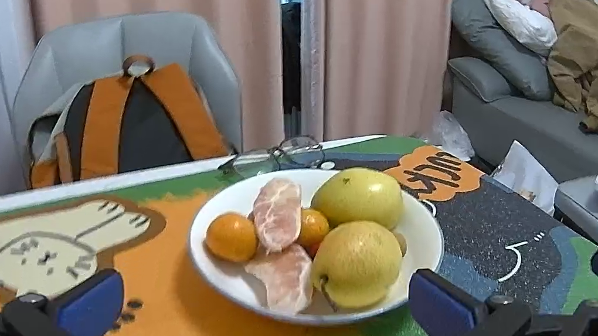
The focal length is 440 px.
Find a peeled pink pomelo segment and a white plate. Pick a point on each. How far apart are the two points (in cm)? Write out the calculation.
Peeled pink pomelo segment: at (277, 207), depth ≈ 34.8 cm
White plate: at (417, 226), depth ≈ 35.4 cm
Difference across the image ≈ 12.1 cm
Depth difference = 35.4 − 34.8 = 0.6 cm
Total distance = √(difference across the image² + depth difference²) = √(12.1² + 0.6²) = 12.1 cm
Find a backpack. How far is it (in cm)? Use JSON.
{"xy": [124, 123], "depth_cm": 73.4}
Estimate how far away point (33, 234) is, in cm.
40.2
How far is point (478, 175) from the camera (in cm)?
49.9
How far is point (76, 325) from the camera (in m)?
0.102
